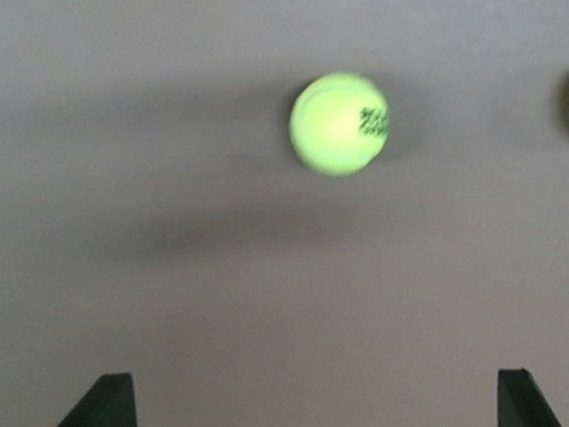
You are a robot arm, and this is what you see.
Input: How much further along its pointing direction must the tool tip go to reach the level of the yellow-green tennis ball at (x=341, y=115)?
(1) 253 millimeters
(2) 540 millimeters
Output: 1
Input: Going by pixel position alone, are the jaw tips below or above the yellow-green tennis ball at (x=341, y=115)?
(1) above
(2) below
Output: 2
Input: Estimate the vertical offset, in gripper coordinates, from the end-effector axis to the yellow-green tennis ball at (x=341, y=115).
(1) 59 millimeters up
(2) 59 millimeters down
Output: 1
